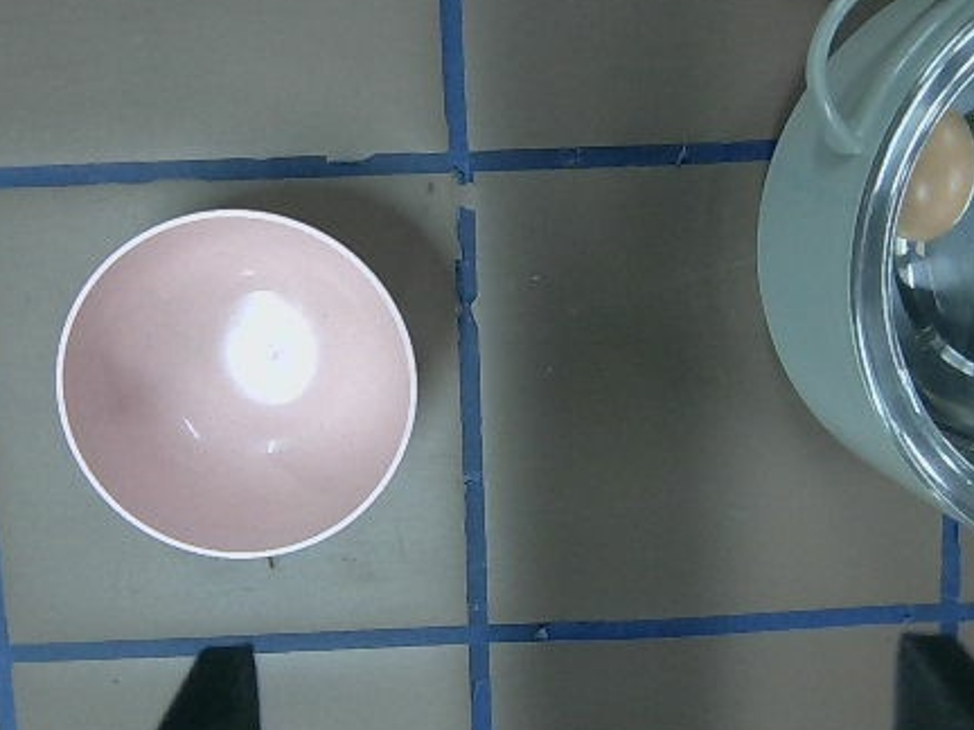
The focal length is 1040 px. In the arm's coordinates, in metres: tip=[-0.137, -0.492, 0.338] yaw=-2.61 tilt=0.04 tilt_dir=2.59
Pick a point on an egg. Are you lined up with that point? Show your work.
Egg: at (945, 172)
Spot straight below the gripper: (500, 312)
Error right in the image ≈ 0.177 m
Error up in the image ≈ 0.068 m
Image right, in the arm's axes = (cos(yaw), sin(yaw)) = (cos(-2.61), sin(-2.61)) = (-0.862, -0.507)
Image up, in the arm's axes = (-sin(yaw), cos(yaw)) = (0.507, -0.862)
Move = error right × image right + error up × image up = 0.177 × (-0.862, -0.507) + 0.068 × (0.507, -0.862) = (-0.118, -0.148) m
New position = tip + move = (-0.137, -0.492) + (-0.118, -0.148) = (-0.255, -0.640) m
Distance to move = √((-0.118)² + (-0.148)²) = 0.189 m
Lined up (within 0.02 m)? 0.189 ≥ 0.02, so no
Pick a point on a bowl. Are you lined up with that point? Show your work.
Bowl: at (240, 368)
Spot straight below the gripper: (500, 312)
Error right in the image ≈ -0.122 m
Error up in the image ≈ -0.024 m
Image right, in the arm's axes = (cos(yaw), sin(yaw)) = (cos(-2.61), sin(-2.61)) = (-0.862, -0.507)
Image up, in the arm's axes = (-sin(yaw), cos(yaw)) = (0.507, -0.862)
Move = error right × image right + error up × image up = -0.122 × (-0.862, -0.507) + (-0.024) × (0.507, -0.862) = (0.093, 0.083) m
New position = tip + move = (-0.137, -0.492) + (0.093, 0.083) = (-0.044, -0.409) m
Distance to move = √(0.093² + 0.083²) = 0.125 m
Lined up (within 0.02 m)? 0.125 ≥ 0.02, so no
